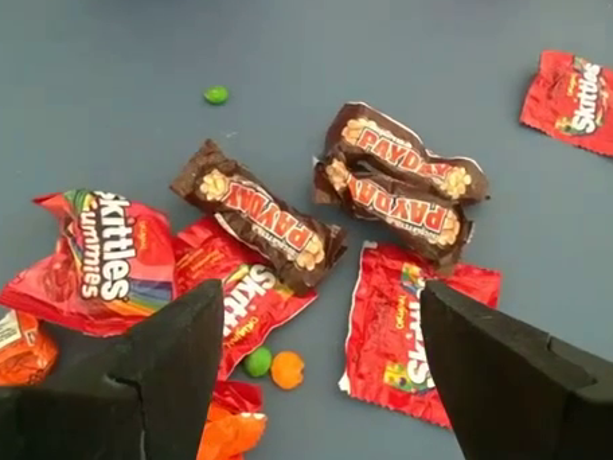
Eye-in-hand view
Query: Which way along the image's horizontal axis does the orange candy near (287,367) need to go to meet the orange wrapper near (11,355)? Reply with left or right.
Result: left
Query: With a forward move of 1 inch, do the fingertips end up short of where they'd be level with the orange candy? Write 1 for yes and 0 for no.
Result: 1
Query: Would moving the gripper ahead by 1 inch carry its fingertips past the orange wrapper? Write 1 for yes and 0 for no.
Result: 0
